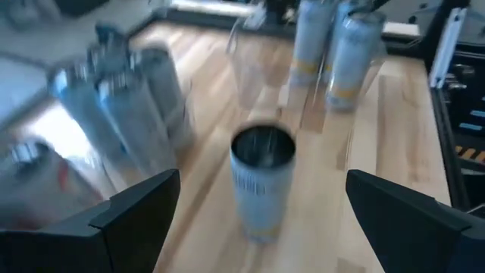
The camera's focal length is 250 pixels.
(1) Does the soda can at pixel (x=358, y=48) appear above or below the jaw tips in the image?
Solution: Above.
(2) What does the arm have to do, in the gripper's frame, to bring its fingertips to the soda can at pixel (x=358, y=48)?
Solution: Right: 6.0 inches / up: 2.3 inches / forward: 10.9 inches.
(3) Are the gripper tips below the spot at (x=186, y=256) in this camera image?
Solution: No.
